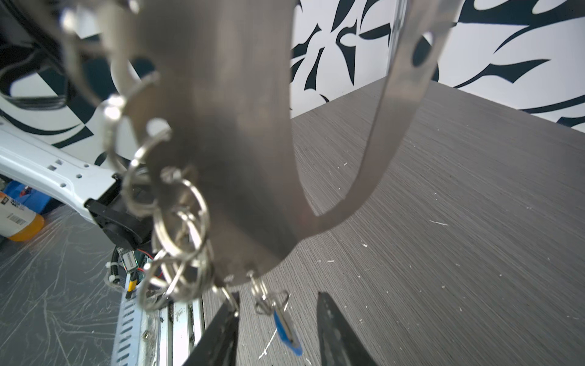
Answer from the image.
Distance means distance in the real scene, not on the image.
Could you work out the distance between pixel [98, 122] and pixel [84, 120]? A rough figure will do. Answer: 26 millimetres
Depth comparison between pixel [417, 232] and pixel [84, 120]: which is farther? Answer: pixel [84, 120]
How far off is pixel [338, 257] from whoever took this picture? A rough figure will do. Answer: 310 millimetres
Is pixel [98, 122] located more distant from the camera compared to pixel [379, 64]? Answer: no
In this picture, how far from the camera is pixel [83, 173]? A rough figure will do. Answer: 273 millimetres
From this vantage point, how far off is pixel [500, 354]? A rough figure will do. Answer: 211 millimetres
